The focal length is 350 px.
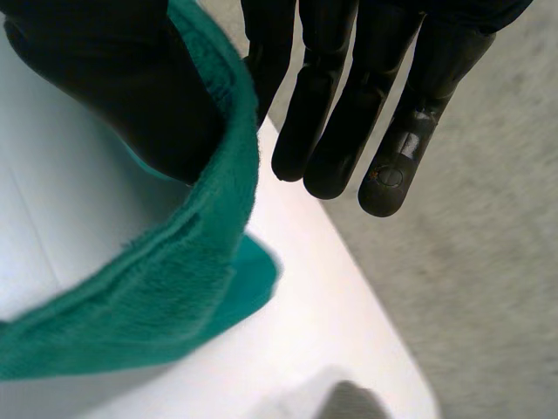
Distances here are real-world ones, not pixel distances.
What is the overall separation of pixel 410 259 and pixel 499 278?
0.482 feet

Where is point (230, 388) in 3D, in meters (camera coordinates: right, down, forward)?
(-0.044, 0.175, 0.329)

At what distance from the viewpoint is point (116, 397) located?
9.99 inches

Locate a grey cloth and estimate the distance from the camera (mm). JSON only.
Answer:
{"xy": [349, 404], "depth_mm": 392}

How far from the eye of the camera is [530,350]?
1.880ft

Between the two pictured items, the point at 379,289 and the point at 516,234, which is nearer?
the point at 516,234

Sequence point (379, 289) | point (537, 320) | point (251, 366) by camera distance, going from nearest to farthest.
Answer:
point (251, 366) → point (537, 320) → point (379, 289)

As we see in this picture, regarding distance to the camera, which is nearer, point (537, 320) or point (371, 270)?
point (537, 320)

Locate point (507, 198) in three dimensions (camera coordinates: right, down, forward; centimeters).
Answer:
(38.6, -1.3, 56.7)

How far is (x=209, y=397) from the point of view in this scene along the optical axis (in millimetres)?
308

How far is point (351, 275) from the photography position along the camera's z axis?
0.67 metres

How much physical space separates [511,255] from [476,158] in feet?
0.57

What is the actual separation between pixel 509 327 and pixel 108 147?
2.229ft

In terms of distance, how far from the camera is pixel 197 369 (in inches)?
12.36

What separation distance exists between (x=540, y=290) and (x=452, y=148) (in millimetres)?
273

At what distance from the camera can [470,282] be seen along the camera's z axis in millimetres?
609

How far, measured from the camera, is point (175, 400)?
28.5cm

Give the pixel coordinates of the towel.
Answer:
(175, 289)

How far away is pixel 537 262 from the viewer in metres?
0.56
